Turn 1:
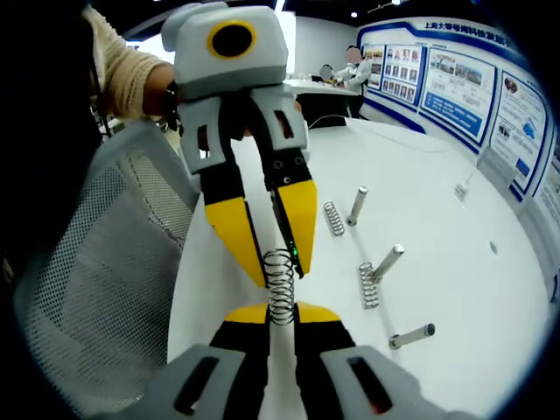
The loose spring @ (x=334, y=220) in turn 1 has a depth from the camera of 0.234 metres.
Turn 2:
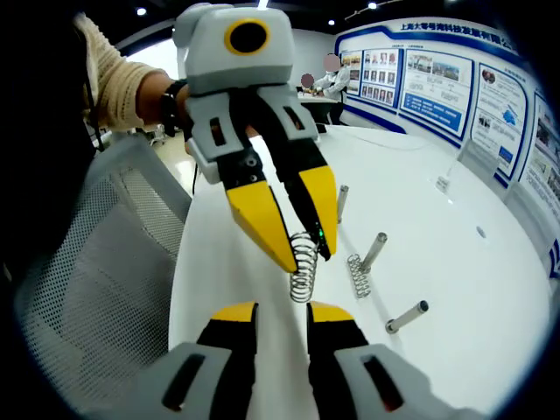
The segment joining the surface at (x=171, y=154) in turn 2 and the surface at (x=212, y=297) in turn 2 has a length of 3.032 metres.
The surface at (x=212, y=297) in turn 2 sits 0.170 metres from the camera.
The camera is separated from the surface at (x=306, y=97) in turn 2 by 1.774 metres.
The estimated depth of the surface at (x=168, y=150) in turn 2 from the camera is 2.604 metres.
